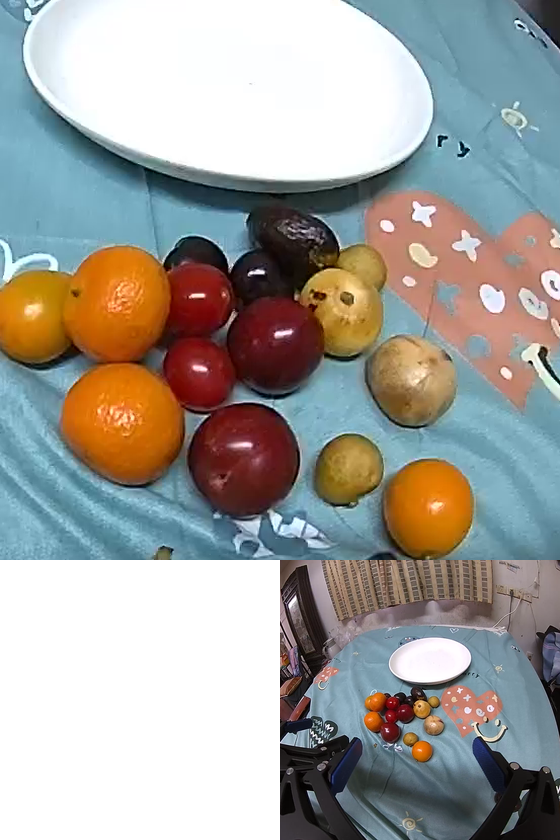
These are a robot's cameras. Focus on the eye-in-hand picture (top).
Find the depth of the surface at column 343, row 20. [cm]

about 44.4 centimeters

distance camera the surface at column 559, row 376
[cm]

about 31.2 centimeters

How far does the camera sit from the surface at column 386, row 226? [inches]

about 13.7 inches

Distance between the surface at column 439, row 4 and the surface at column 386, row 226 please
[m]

about 0.320 meters

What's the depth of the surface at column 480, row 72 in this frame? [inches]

about 19.0 inches

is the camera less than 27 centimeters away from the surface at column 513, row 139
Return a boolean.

false

